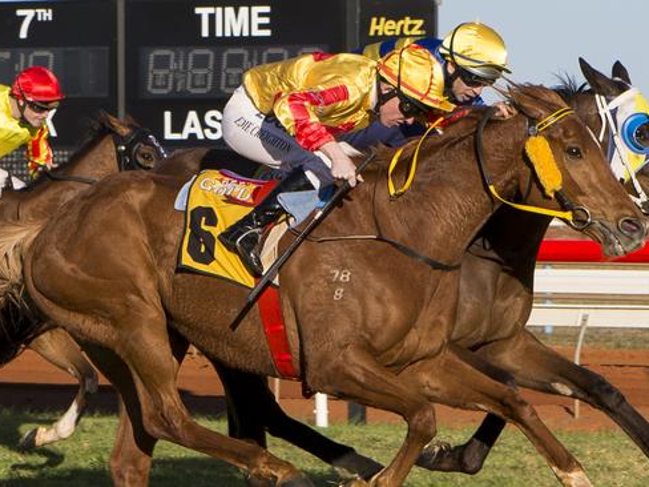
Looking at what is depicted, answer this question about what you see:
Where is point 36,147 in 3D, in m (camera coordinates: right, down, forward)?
(-1.48, -0.50, 15.60)

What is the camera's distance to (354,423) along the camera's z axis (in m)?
15.9

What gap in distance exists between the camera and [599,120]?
1066 centimetres

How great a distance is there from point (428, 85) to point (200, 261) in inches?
36.0

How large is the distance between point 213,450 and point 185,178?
120cm

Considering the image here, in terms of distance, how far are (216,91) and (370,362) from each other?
963 centimetres

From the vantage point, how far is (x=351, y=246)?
9.09 m

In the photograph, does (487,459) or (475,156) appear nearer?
(475,156)

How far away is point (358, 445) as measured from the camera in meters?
13.9

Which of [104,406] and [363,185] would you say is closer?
[363,185]

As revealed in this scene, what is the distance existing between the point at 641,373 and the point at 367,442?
6.10 meters

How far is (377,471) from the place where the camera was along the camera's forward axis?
10.3 metres

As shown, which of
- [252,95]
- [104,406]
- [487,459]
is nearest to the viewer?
[252,95]

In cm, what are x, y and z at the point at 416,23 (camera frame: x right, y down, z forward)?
(53, -126, 1736)

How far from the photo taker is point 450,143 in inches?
370

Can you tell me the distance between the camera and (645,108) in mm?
10740

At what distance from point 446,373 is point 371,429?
228 inches

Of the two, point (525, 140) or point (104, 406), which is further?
point (104, 406)

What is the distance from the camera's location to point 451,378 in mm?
9380

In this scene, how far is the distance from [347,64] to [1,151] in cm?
587

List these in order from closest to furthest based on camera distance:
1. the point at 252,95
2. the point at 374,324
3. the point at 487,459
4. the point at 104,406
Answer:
the point at 374,324
the point at 252,95
the point at 487,459
the point at 104,406

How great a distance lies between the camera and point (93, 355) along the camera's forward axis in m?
10.2

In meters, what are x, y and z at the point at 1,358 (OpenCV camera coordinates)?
(-1.22, 0.44, 11.44)
